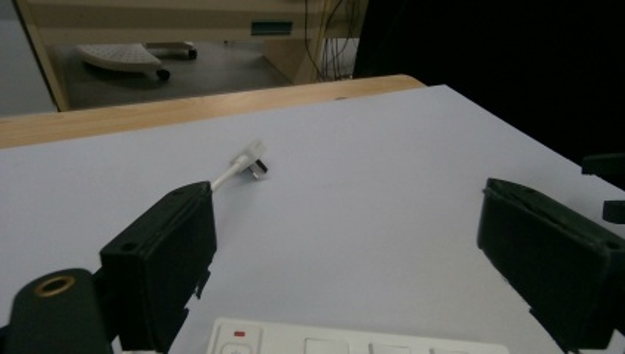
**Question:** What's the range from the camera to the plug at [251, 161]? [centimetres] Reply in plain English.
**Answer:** The plug at [251, 161] sits about 33.8 centimeters away.

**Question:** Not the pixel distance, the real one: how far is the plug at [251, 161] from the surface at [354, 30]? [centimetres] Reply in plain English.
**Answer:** About 151.4 centimeters.

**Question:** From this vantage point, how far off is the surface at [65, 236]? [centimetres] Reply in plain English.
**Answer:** That's 26.4 centimeters.

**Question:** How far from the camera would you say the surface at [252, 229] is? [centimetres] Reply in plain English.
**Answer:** 30.4 centimeters.

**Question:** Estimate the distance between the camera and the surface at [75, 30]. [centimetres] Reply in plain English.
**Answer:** The depth is 112.0 centimeters.

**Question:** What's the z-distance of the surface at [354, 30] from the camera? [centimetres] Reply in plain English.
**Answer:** Close to 163.1 centimeters.

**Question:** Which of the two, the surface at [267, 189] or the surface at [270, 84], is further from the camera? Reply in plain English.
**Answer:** The farther one is the surface at [270, 84].

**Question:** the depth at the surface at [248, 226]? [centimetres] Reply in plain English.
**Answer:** Approximately 30.6 centimeters.

